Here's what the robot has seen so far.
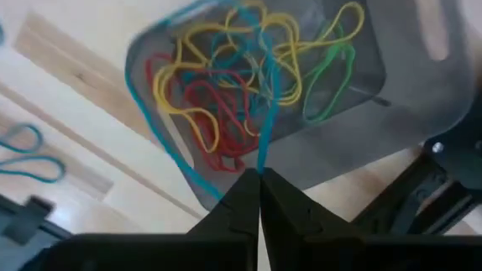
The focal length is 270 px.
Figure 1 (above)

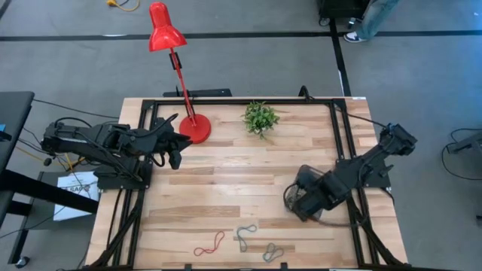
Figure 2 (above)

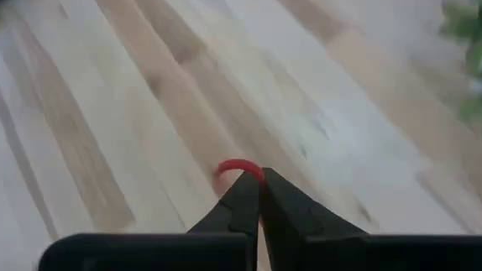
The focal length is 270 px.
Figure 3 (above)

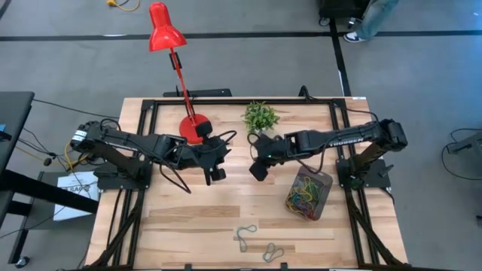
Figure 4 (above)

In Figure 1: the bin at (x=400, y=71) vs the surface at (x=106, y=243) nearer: The surface at (x=106, y=243)
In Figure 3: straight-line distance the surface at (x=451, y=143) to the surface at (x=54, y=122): 0.427 m
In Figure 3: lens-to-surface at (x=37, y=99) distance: 0.344 m
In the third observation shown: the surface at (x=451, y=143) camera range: 0.240 m
